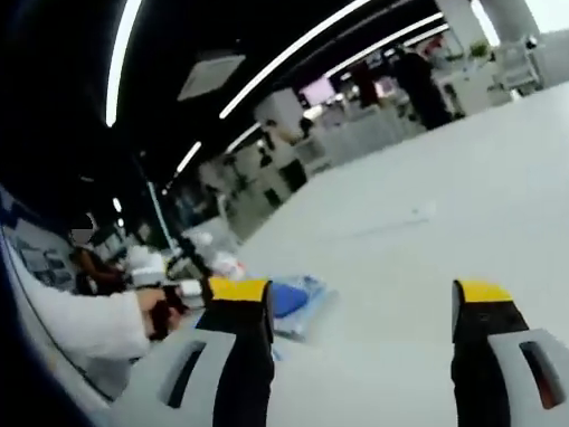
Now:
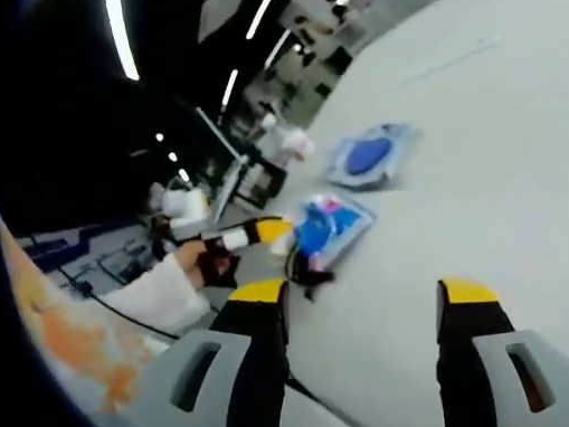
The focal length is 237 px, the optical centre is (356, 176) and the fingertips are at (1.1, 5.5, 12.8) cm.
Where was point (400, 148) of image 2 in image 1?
[315, 307]
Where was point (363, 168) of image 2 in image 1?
[281, 313]
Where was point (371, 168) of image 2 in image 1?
[287, 316]
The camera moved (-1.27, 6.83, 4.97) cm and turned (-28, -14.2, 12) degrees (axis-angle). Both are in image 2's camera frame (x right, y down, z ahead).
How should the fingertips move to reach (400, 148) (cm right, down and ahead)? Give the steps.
Same point in image 1: (315, 307)
Lens distortion: too large to triangulate
Depth ≈ 33.0 cm
Right of the camera ≈ 6.3 cm
Down from the camera ≈ -4.0 cm
Offset = (right, down, depth) − fingertips = (6.3, -4.0, 33.0) − (1.1, 5.5, 12.8) = (5.2, -9.5, 20.2) cm
Between the fingers? no
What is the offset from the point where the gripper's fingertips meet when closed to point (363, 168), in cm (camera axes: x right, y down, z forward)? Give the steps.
Same point in image 1: (281, 313)
Lens distortion: too large to triangulate
Depth ≈ 37.3 cm
Right of the camera = (x − centre x) × depth ÷ focal length = (363 − 356) × 37.3 ÷ 237 = 1.1 cm
Down from the camera = (y − centre y) × depth ÷ focal length = (168 − 176) × 37.3 ÷ 237 = -1.3 cm
Offset = (right, down, depth) − fingertips = (1.1, -1.3, 37.3) − (1.1, 5.5, 12.8) = (0.0, -6.8, 24.5) cm
Between the fingers? no
